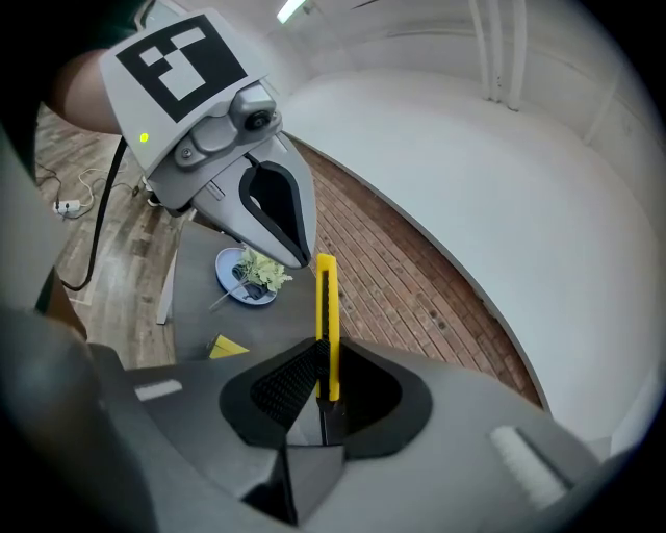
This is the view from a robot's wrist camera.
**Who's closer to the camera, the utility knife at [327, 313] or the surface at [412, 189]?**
Of the utility knife at [327, 313] and the surface at [412, 189], the shallower in depth is the utility knife at [327, 313].

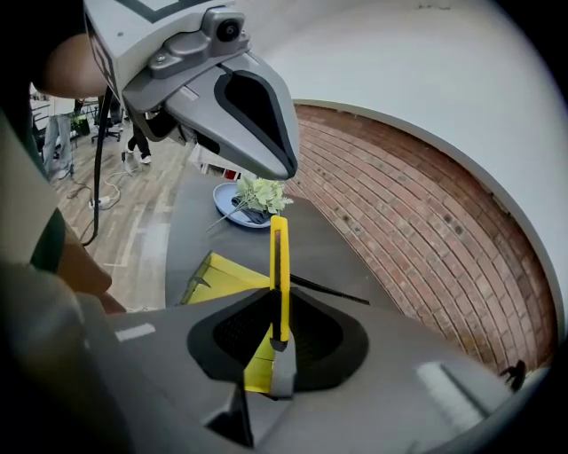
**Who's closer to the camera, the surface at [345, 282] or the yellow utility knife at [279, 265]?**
Of the surface at [345, 282] and the yellow utility knife at [279, 265], the shallower in depth is the yellow utility knife at [279, 265].

